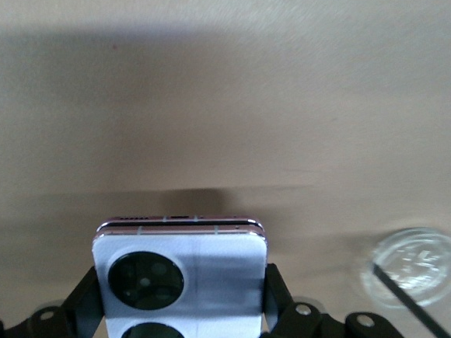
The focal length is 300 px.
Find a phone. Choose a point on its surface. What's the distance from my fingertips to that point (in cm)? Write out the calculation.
Where the fingertips would meet: at (184, 273), depth ≈ 16.4 cm
Phone: at (182, 277), depth ≈ 13.0 cm
Ahead = object depth − fingertip depth = 13.0 − 16.4 = -3.4 cm
Right of the fingertips ≈ 0.1 cm
Down from the fingertips ≈ -1.1 cm
Distance = √(ahead² + right² + down²) = √((-3.4)² + 0.1² + (-1.1)²) = 3.6 cm
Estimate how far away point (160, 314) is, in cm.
13.8
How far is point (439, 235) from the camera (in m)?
0.192
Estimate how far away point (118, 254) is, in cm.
12.8
